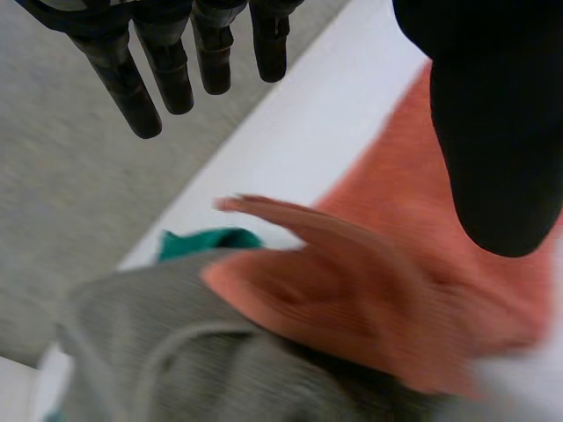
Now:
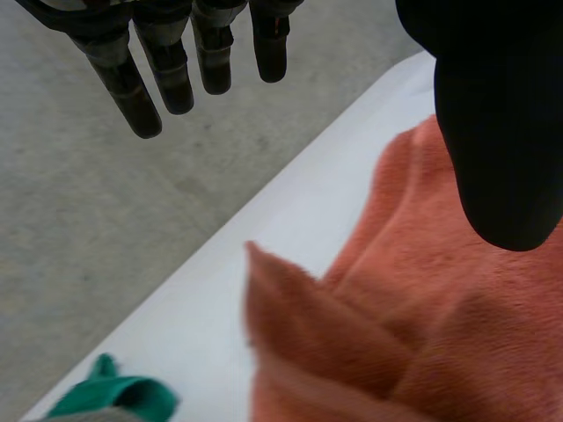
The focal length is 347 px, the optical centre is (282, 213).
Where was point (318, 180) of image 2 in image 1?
[354, 54]
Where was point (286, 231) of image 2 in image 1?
[330, 104]
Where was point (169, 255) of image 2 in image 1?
[200, 147]
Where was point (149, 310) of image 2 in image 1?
[193, 197]
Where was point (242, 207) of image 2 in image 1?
[266, 96]
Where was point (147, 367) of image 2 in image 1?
hidden
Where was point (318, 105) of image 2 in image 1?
out of view
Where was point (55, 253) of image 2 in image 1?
[93, 148]
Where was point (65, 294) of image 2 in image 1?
[109, 188]
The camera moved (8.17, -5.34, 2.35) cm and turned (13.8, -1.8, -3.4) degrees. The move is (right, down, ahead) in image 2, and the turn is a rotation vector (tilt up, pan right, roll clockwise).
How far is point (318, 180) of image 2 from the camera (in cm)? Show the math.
Same point in image 1: (354, 54)
Lens distortion: small
Without the rotation = (354, 54) rotated by (-13.8, 1.8, 3.4) degrees = (366, 150)
Parallax in x = 366 - 318 = 48 px
Pixels from centre = 366 - 282 = 84 px
Depth = (focal length · move right - pixels from centre · move ahead) / parallax = (347 · 8.17 - 84 · 2.35) / 48 = (2834.99 - 197.4) / 48 = 2637.59 / 48 = 54.9 cm
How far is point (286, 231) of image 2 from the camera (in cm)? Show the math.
Same point in image 1: (330, 104)
Lens distortion: small
Without the rotation = (330, 104) rotated by (-13.8, 1.8, 3.4) degrees = (343, 194)
Parallax in x = 343 - 286 = 57 px
Pixels from centre = 343 - 282 = 61 px
Depth = (focal length · move right - pixels from centre · move ahead) / parallax = (347 · 8.17 - 61 · 2.35) / 57 = (2834.99 - 143.35) / 57 = 2691.64 / 57 = 47.2 cm
